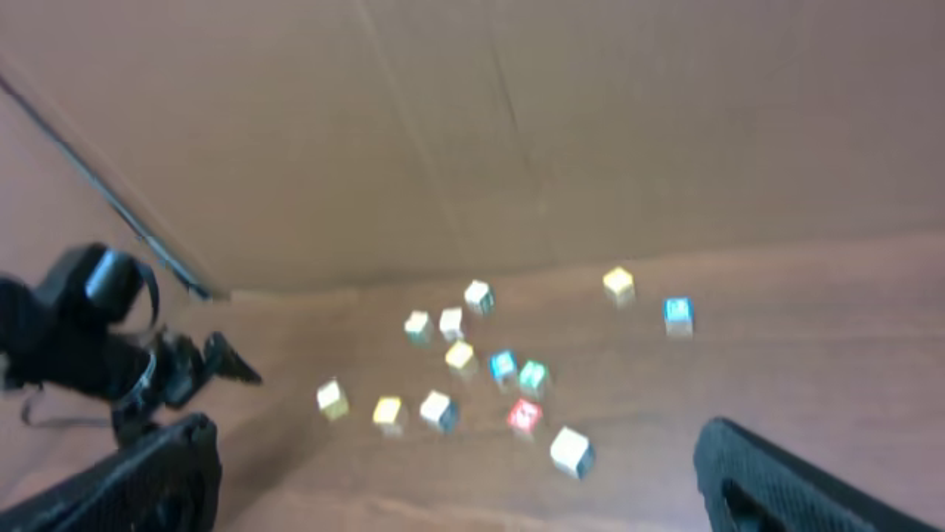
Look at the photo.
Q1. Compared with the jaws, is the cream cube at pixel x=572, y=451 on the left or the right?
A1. right

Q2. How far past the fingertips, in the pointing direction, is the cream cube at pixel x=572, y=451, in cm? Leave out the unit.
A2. 29.4

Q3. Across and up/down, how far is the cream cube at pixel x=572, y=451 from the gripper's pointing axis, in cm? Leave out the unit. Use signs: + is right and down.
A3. [10.4, 30.6]

